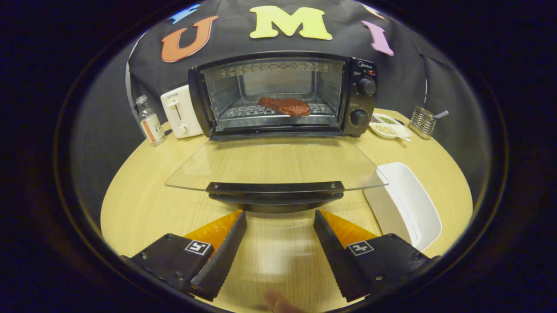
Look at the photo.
### Depth check: is the surface at (212, 211) in front of the dish @ (387, 130) from the camera's point of view? True or false?
true

### I'd like the distance from the camera to the white toaster @ (180, 111). Measure in meters. A rough figure will do.
about 0.26 m

### In this picture, how far from the camera is the oven door @ (274, 163), in meters? A rough figure will do.
about 0.23 m

### Hey, which is nearer the camera, the toaster oven @ (282, 94) or the surface at (202, 241)?
the surface at (202, 241)

### Estimate the distance between the camera and the surface at (206, 207). Measure in meters. A rough figure will do.
about 0.16 m

